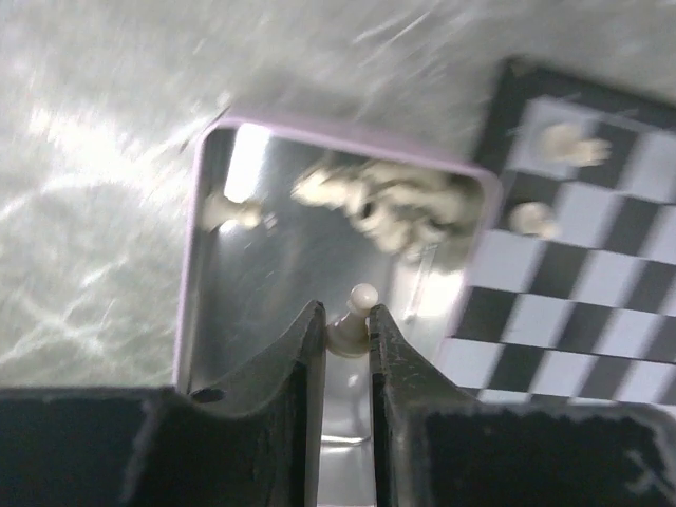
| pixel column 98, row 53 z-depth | 191 mm |
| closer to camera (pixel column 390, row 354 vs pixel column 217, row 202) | Pixel column 390, row 354 |
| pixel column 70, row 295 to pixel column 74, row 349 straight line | 32 mm |
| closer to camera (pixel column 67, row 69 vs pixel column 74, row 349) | Pixel column 67, row 69 |
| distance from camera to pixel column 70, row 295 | 232 mm |
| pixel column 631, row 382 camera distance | 274 mm |
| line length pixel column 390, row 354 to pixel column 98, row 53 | 176 mm |
